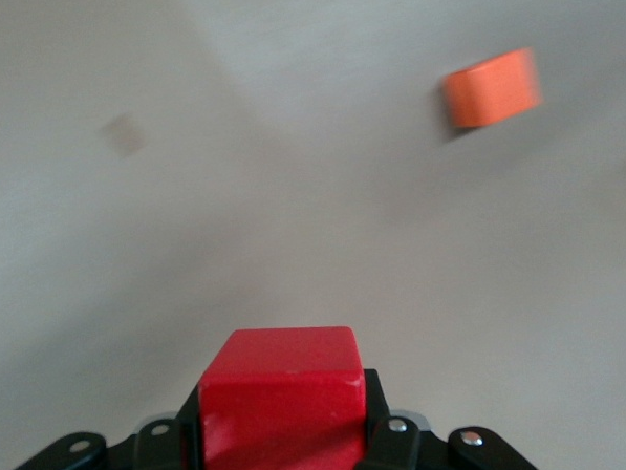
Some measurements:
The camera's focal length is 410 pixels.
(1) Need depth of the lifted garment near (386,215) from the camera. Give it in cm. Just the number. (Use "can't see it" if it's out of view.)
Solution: can't see it
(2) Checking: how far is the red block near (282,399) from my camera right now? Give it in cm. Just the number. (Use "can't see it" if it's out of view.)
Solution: 11.7
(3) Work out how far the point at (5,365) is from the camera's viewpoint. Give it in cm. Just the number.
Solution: 36.0
